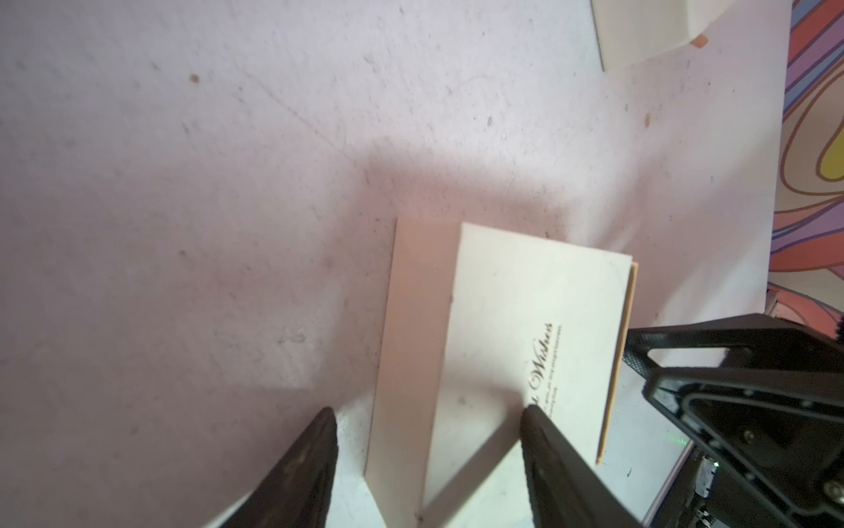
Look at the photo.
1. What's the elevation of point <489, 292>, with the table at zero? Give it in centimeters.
3
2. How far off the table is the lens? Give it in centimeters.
9
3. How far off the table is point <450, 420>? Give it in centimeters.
3
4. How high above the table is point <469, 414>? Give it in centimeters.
3
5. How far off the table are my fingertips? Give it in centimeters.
2
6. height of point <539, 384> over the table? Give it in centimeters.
3
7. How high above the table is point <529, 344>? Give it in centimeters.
3
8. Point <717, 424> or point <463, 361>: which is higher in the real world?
point <717, 424>
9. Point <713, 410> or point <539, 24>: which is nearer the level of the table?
point <539, 24>
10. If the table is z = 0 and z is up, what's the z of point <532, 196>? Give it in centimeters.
0
